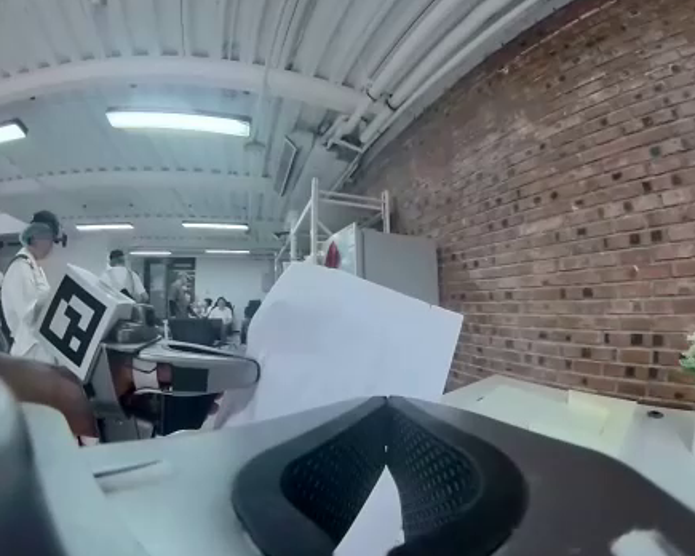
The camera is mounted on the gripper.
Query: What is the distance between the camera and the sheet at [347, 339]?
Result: Around 231 millimeters.
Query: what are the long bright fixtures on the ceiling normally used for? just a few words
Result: lighting up the room
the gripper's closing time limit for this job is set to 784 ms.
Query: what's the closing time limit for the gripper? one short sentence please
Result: the gripper's closing time limit is 784 ms.
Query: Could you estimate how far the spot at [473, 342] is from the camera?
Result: Around 1169 millimeters.
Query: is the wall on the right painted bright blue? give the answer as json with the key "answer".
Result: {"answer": "no"}
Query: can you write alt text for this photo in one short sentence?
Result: a wide-angle view of a busy indoor workspace with a brick wall, a large white sheet and people in the background.
